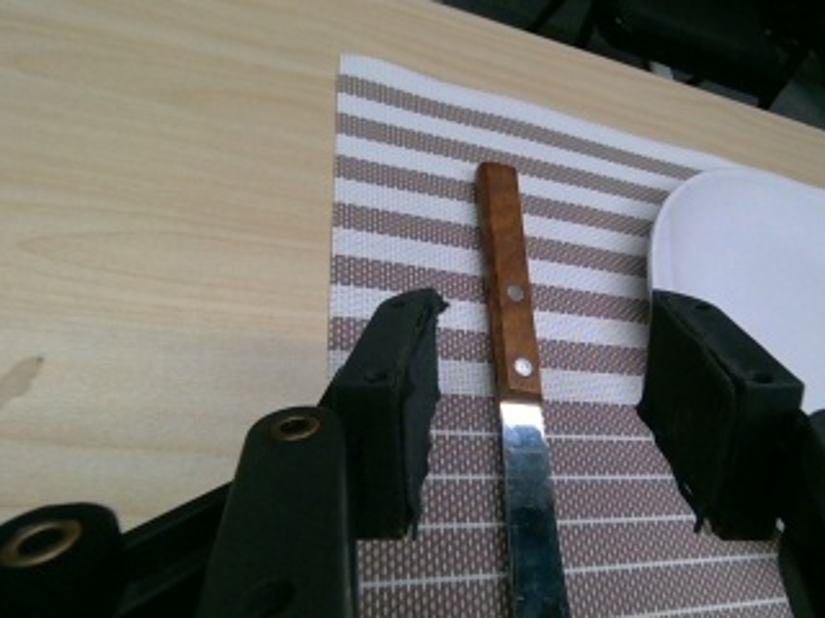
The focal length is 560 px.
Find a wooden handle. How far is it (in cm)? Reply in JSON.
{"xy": [496, 178], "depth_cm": 20.9}
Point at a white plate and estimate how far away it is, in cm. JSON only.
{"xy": [761, 248], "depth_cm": 25.9}
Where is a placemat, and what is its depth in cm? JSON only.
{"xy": [424, 127], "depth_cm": 22.5}
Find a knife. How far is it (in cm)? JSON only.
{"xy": [537, 578], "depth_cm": 13.9}
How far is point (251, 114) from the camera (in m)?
0.193
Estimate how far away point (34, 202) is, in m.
0.148
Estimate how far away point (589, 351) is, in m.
0.193
